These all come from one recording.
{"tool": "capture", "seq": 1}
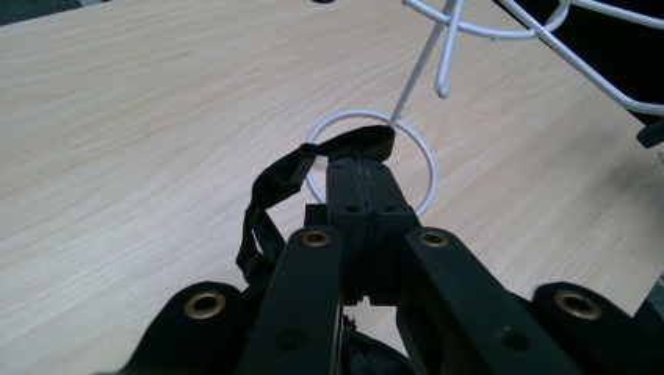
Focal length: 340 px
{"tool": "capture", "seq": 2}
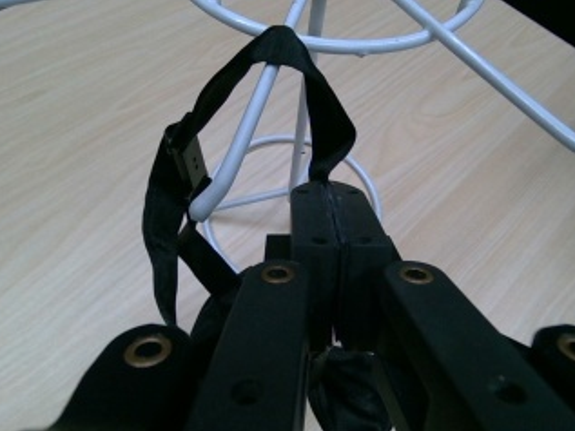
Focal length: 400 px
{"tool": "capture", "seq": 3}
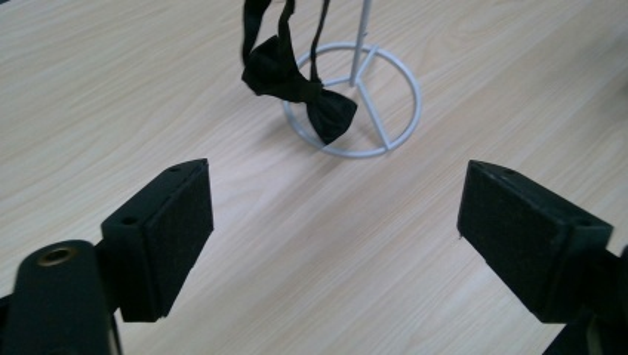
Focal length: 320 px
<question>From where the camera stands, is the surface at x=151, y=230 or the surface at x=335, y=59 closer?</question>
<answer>surface at x=151, y=230</answer>
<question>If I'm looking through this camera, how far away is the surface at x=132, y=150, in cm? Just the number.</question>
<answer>29.3</answer>
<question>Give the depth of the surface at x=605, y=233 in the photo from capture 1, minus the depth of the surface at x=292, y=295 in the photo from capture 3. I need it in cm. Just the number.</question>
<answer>10.9</answer>
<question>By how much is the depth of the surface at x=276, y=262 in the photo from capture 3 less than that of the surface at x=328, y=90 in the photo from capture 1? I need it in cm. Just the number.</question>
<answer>12.6</answer>
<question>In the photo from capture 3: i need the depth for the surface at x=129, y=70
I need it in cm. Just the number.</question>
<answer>32.8</answer>
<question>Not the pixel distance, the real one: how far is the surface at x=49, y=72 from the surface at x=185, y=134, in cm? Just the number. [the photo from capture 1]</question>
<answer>15.0</answer>
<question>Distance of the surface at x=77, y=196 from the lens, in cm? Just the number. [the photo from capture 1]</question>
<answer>28.1</answer>
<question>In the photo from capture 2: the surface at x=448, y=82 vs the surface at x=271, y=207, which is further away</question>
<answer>surface at x=448, y=82</answer>
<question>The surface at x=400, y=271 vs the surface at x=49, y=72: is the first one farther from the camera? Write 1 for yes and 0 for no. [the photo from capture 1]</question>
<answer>0</answer>
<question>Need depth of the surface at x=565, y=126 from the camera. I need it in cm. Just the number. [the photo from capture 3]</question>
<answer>32.0</answer>
